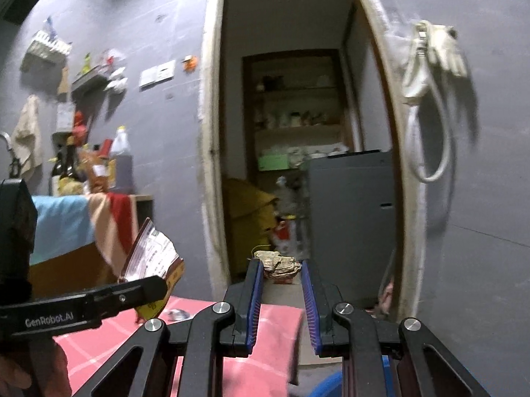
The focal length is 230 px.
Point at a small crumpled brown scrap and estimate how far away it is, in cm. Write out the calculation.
Position in the image: (280, 266)
Edge pixels: (260, 260), (296, 273)
Apparent size = sqrt((296 - 260)^2 + (273 - 260)^2) = 38 px
True size: about 2.2 cm
Distance = focal length * true size / apparent size = 230 * 2.2 / 38 = 13.3 cm
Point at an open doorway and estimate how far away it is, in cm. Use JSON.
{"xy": [296, 146], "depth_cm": 196.4}
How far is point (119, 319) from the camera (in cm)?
31.3
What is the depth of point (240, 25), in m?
1.419
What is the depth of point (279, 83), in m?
1.923
